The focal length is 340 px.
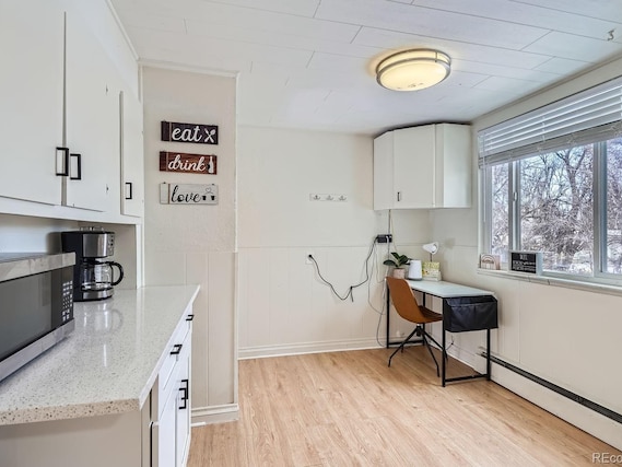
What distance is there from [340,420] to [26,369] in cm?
195

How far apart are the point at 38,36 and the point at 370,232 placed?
10.6 feet

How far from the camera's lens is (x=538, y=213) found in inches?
106

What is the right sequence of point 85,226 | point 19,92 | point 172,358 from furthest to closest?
point 85,226 > point 172,358 > point 19,92

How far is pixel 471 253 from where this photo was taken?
3.28m

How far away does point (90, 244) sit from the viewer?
5.84 ft

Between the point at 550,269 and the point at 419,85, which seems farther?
the point at 550,269

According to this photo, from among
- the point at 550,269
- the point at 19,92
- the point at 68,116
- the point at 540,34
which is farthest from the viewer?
the point at 550,269

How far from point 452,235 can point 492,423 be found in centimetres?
181

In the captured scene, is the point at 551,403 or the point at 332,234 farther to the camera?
the point at 332,234

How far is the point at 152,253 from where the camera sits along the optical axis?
7.34ft

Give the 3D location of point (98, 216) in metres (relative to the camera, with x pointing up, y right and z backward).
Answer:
(0.07, -0.89, -1.43)

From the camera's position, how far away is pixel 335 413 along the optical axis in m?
2.42

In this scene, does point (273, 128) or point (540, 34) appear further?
point (273, 128)

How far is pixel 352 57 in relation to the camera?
2067 mm

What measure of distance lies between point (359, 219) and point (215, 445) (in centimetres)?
251

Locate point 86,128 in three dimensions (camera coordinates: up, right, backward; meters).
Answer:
(0.39, -0.83, -1.25)

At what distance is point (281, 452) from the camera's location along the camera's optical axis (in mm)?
2011

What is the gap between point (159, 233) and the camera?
2241 mm

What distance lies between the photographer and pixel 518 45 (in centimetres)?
190

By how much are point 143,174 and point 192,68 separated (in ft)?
2.53

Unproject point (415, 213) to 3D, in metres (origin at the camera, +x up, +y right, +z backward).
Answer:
(0.23, 1.21, -3.90)

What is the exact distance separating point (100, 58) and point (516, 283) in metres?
3.11
